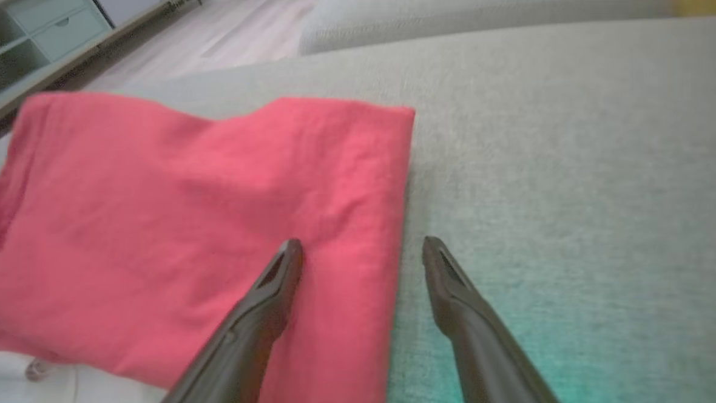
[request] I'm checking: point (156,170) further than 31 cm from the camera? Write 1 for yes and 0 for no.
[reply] 0
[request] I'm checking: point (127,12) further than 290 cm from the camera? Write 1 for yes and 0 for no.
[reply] 0
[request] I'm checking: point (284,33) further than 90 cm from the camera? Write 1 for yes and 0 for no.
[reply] 1
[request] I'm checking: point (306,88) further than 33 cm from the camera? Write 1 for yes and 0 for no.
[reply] 0
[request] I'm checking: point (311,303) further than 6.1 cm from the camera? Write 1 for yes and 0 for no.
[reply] 1
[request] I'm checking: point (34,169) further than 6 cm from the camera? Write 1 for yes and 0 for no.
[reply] 1
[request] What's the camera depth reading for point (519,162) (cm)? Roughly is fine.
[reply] Depth: 14 cm.
